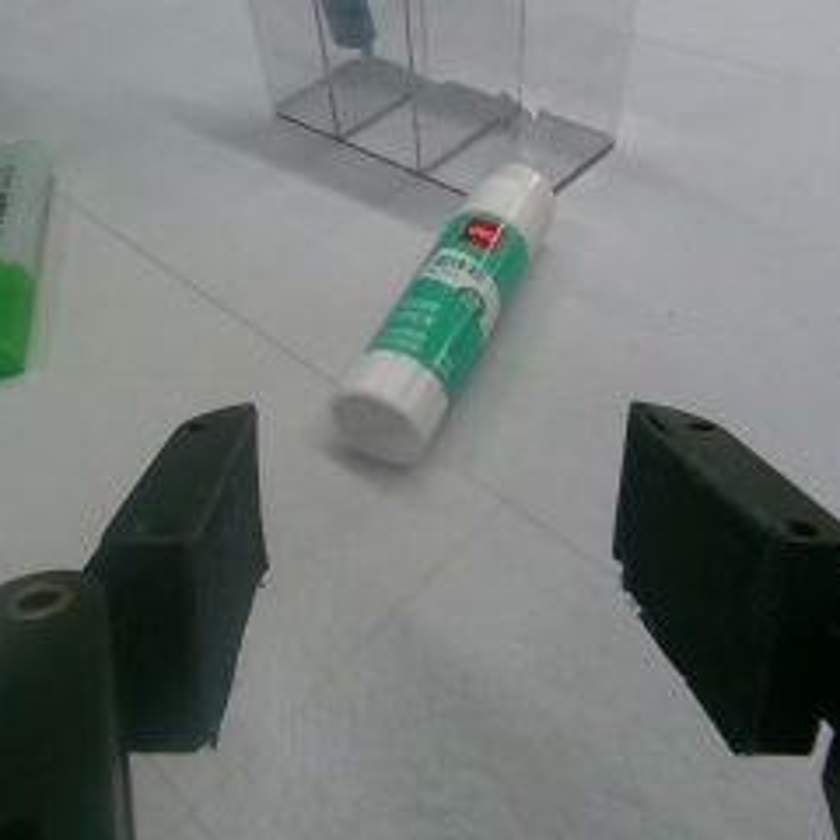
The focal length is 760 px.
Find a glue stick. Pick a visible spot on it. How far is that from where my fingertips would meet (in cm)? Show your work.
Where the fingertips would meet: at (433, 463), depth ~ 11.2 cm
Glue stick: at (404, 383), depth ~ 17.3 cm
Ahead = object depth - fingertip depth = 17.3 - 11.2 = 6.1 cm
Right of the fingertips ~ -0.2 cm
Down from the fingertips ~ -1.5 cm
Total distance = sqrt(ahead**2 + right**2 + down**2) = sqrt(6.1**2 + (-0.2)**2 + (-1.5)**2) = 6.3 cm
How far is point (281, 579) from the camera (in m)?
0.17
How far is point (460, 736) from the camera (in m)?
0.15
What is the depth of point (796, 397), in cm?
18.7
